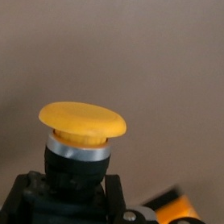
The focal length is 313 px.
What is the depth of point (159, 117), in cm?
45.3
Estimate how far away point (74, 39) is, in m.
0.43
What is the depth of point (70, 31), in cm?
42.3
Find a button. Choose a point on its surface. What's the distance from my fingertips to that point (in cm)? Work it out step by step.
Where the fingertips would meet: at (68, 190), depth ≈ 16.4 cm
Button: at (80, 124), depth ≈ 13.5 cm
Forward = object depth − fingertip depth = 13.5 − 16.4 = -2.9 cm
Right of the fingertips ≈ 0.7 cm
Down from the fingertips ≈ -3.9 cm
Total distance = √(forward² + right² + down²) = √((-2.9)² + 0.7² + (-3.9)²) = 4.9 cm
